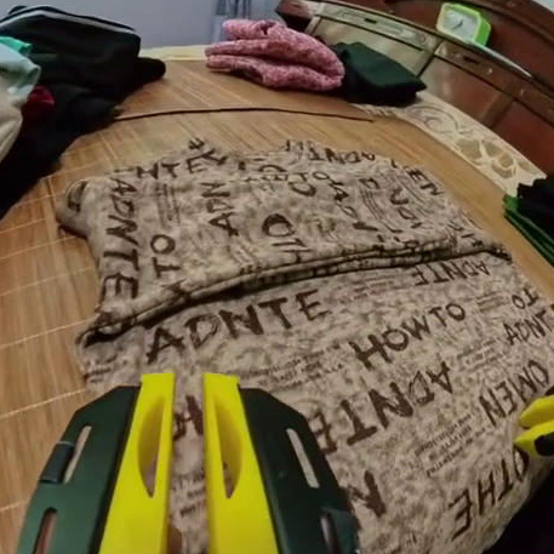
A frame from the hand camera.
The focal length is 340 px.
Q1. Along the viewing direction, how far away is point (293, 180)? Report lengths in centimetres. Answer in JSON.
A1. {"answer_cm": 73}

Q2. Give the depth of point (190, 161) relative to the camera. Report lengths in centimetres. Answer in JSON.
A2. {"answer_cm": 70}

Q3. Find the distance between point (346, 421) and the camera. Report lengths in centimetres. Answer in JSON.
A3. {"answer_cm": 35}

